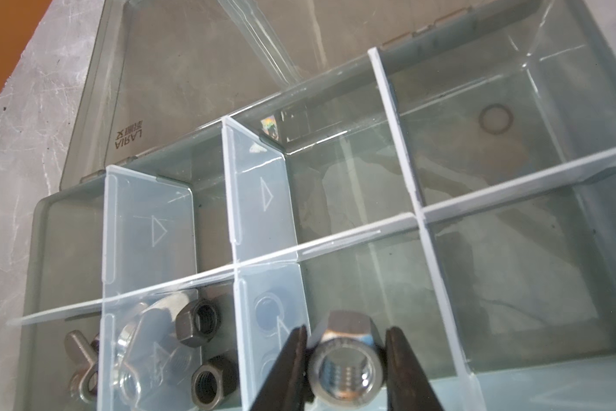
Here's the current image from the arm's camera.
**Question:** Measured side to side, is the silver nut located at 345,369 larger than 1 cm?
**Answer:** yes

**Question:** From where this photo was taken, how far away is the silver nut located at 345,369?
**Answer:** About 8.5 cm.

